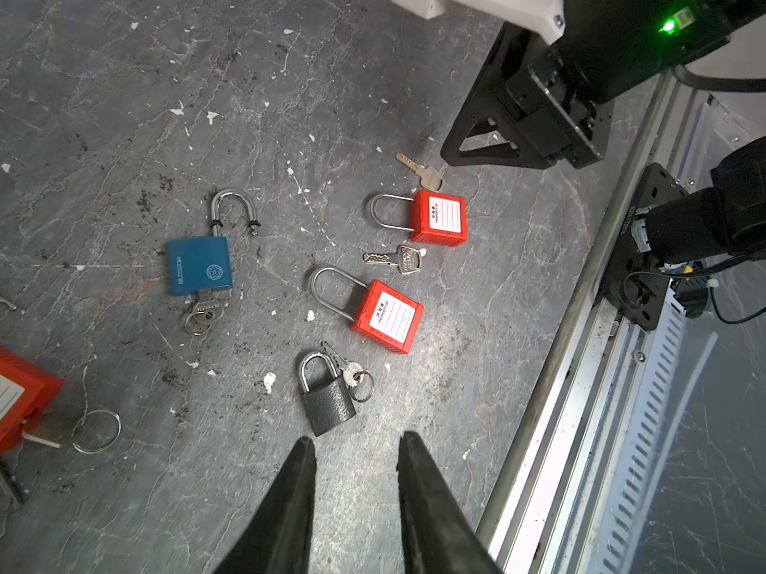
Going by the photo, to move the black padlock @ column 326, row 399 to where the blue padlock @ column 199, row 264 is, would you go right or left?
left

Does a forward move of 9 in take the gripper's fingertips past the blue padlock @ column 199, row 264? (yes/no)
yes

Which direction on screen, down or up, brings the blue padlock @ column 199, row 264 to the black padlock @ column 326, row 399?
down

